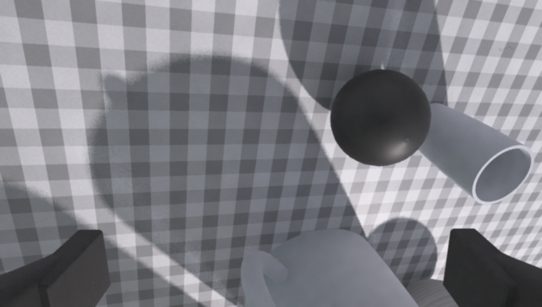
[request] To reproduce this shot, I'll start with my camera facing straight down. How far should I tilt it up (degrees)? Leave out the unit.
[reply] 34
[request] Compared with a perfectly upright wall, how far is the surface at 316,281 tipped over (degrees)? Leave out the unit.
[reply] 2
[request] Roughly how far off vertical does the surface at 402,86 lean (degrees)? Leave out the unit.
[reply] 27
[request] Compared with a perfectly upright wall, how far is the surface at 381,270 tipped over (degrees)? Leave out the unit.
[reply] 2
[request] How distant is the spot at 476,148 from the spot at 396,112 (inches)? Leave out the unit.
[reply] 1.8
